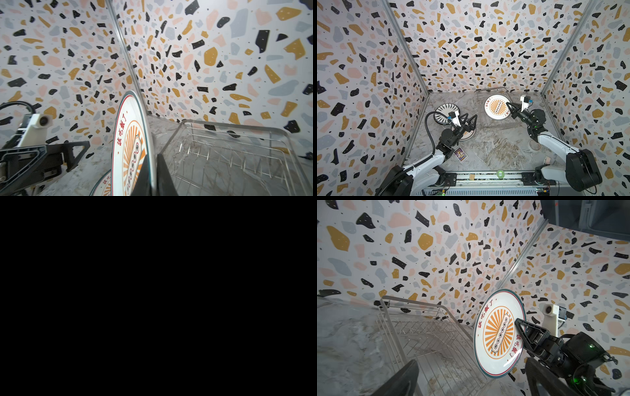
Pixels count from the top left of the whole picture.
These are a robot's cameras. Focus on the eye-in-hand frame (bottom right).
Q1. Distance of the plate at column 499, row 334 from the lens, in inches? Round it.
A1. Maybe 10 inches.

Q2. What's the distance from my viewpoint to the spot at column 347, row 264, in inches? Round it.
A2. Looks like 15 inches.

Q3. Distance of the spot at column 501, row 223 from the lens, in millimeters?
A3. It's roughly 637 millimeters from the lens.

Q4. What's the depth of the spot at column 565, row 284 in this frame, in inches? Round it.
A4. 27 inches, roughly.

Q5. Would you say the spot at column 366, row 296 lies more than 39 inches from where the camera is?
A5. No.

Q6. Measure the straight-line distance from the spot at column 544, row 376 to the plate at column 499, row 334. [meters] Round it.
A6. The distance is about 0.18 meters.

